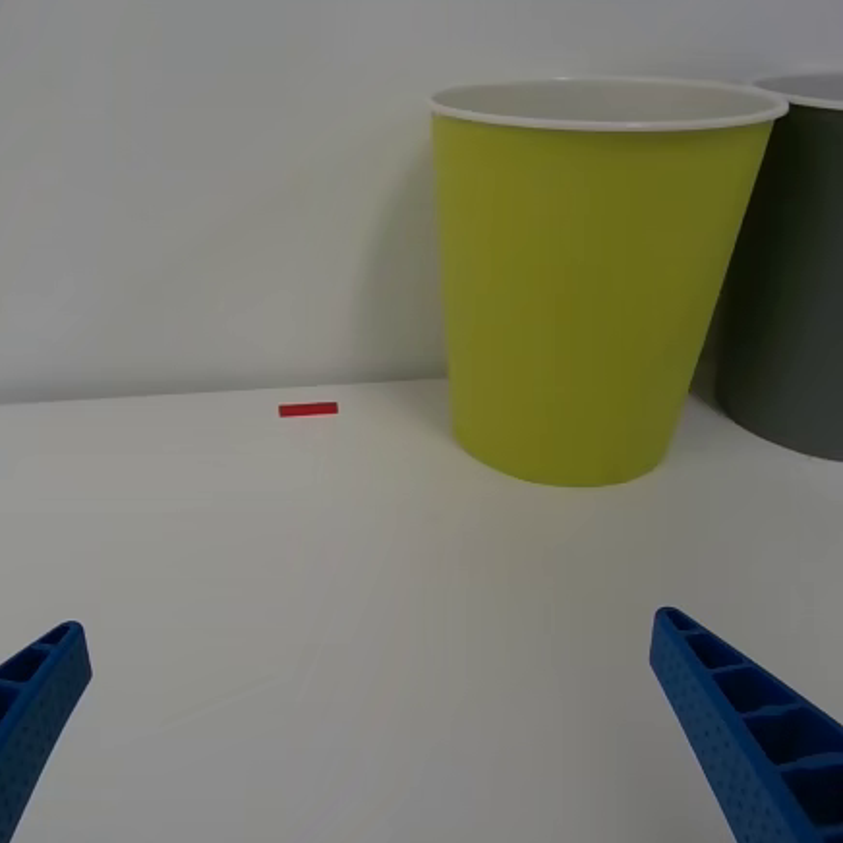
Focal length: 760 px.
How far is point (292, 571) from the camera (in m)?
0.425
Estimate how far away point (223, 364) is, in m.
0.627
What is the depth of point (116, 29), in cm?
50.2
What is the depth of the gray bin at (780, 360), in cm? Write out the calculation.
Real span ≈ 26.6 cm
Edges: (779, 78), (779, 443)
Span in the image = 443 − 78 = 365 px
Depth = focal length × real span ÷ span in the image = 760 × 26.6 ÷ 365 = 55.4 cm
